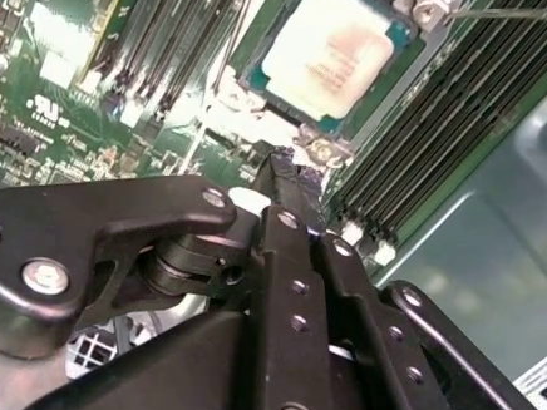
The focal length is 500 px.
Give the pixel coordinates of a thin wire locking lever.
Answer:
(528, 13)

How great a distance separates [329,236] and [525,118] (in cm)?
14.4

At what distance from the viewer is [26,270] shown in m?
0.067

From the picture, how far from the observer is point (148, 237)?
9.7 centimetres

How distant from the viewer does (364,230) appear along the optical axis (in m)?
0.241

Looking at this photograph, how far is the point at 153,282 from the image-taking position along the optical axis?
10.8cm

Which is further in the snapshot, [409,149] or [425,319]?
[409,149]

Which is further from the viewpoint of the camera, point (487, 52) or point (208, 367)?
point (487, 52)

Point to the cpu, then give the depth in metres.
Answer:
(334, 50), 0.205 metres

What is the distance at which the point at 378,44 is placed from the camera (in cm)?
20.4

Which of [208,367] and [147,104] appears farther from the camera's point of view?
[147,104]

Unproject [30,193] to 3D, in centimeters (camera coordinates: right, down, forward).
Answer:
(-4.1, -0.2, 8.2)

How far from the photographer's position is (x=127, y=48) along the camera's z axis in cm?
20.6

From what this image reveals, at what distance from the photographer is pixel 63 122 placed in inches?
8.92

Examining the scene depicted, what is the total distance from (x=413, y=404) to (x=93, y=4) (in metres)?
0.194

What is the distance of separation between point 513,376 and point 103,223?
0.148m

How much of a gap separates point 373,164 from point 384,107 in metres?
0.027

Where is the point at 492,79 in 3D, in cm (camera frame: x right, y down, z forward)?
(9.2, -5.3, 21.8)

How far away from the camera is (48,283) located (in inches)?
2.64
